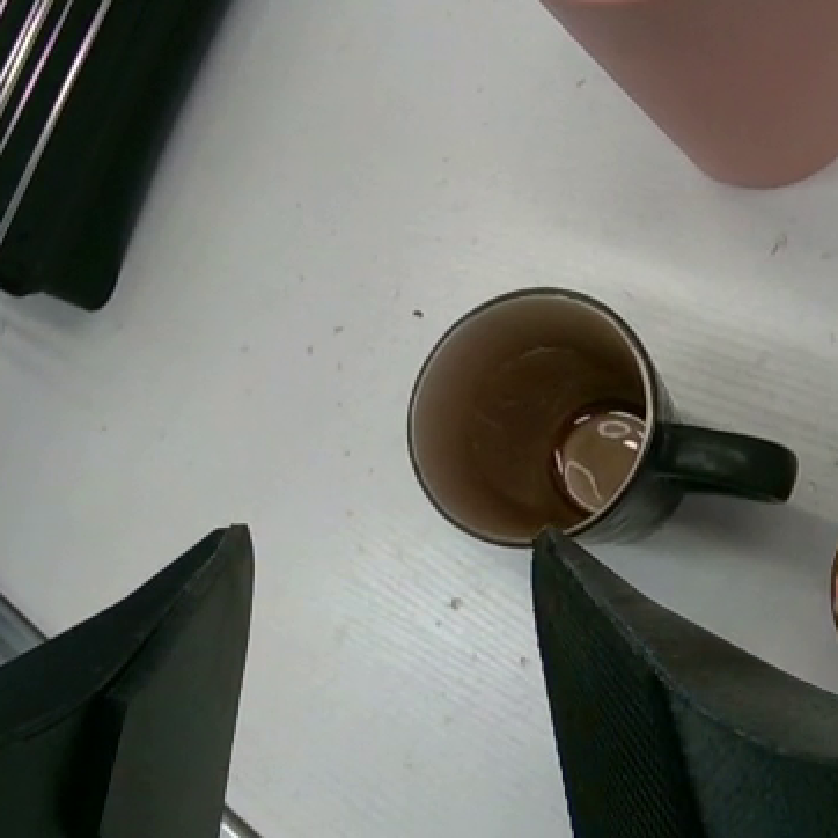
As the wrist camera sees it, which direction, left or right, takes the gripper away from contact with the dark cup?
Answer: Left.
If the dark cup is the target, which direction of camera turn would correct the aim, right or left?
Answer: Right.
